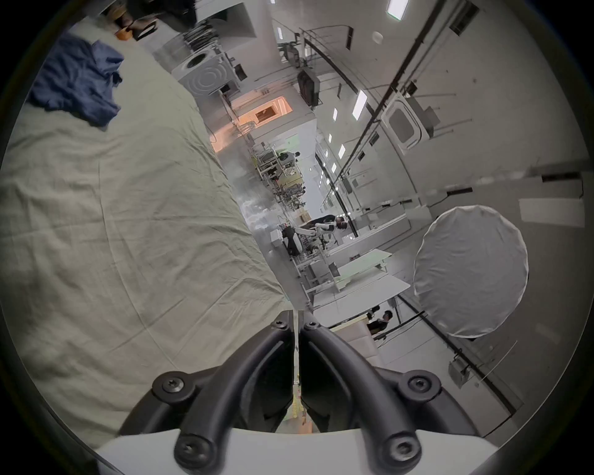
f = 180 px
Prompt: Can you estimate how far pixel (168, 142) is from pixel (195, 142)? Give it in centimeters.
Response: 25.1 centimeters.

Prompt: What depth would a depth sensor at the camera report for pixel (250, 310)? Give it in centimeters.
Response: 64.6 centimeters.

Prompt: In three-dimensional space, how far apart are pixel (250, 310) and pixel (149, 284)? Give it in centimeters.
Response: 45.0 centimeters.

